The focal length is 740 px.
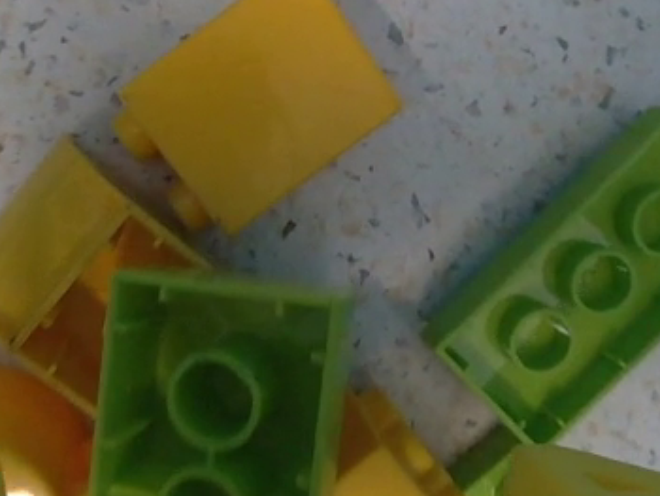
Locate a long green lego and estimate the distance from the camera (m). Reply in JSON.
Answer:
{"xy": [202, 472], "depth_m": 0.098}

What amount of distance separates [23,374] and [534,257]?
0.097 m

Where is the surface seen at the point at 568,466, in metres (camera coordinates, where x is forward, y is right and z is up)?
(0.086, 0.026, -0.024)

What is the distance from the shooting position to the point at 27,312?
0.116 metres

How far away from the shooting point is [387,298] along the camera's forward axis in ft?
0.493

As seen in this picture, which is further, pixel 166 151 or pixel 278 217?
pixel 278 217

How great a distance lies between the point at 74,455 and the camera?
0.121 meters

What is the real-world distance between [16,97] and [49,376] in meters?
0.051

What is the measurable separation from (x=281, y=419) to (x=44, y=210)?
2.00 inches

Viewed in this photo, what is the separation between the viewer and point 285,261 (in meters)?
0.144

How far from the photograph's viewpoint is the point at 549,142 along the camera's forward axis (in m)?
0.151

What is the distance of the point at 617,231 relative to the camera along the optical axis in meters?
0.148

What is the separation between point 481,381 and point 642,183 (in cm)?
4.9

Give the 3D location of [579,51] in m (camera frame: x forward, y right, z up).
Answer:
(0.149, 0.049, 0.039)

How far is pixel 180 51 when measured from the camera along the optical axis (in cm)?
11.8

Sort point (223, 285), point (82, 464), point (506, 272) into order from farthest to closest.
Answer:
point (506, 272)
point (82, 464)
point (223, 285)

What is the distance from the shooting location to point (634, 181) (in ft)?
0.482

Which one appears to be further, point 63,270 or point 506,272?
point 506,272
